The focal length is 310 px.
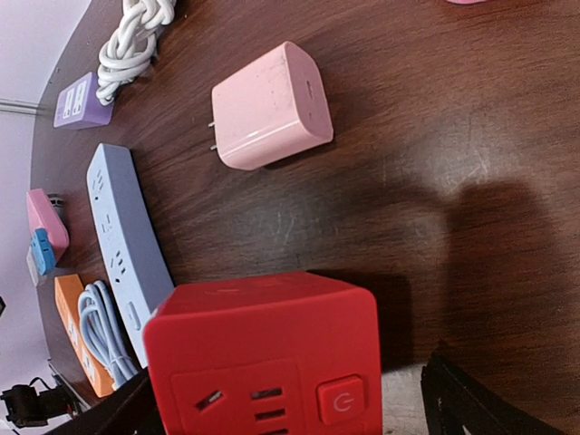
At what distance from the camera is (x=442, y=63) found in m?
0.10

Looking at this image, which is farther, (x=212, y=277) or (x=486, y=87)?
(x=212, y=277)

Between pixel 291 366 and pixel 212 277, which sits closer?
pixel 291 366

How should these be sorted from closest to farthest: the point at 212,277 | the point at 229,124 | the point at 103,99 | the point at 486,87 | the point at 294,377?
the point at 294,377
the point at 486,87
the point at 229,124
the point at 212,277
the point at 103,99

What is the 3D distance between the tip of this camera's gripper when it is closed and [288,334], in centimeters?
3.8

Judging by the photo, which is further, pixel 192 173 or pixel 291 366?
pixel 192 173

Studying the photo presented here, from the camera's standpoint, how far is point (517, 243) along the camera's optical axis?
8.5cm

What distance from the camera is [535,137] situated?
0.264ft

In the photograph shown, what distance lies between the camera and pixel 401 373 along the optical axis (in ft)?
0.35

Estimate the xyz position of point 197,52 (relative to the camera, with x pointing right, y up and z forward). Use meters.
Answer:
(-0.065, 0.109, 0.178)

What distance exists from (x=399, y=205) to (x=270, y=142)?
53 millimetres

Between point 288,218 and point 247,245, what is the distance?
2.8cm

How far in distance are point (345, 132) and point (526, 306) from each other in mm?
97

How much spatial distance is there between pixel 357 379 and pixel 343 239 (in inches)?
2.49

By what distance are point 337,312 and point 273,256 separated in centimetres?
7.6

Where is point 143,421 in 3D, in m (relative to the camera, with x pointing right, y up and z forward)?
(-0.045, -0.062, 0.070)

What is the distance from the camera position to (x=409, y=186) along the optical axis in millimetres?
107

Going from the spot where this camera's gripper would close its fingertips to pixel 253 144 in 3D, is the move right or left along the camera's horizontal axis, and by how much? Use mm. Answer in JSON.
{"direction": "left", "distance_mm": 17}

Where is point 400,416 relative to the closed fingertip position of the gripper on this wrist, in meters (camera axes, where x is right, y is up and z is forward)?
(0.043, -0.031, 0.014)

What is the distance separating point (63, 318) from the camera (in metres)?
0.28

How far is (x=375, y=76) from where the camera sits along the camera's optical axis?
11.3 centimetres

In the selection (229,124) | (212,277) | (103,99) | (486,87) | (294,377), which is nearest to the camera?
(294,377)

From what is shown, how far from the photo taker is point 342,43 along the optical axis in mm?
121

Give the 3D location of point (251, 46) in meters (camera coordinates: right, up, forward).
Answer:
(-0.024, 0.093, 0.151)

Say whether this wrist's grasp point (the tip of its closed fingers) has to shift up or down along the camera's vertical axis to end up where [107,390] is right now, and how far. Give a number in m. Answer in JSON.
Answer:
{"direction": "down", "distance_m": 0.117}

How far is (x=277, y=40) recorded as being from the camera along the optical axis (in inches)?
5.55

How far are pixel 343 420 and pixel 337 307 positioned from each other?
0.03 m
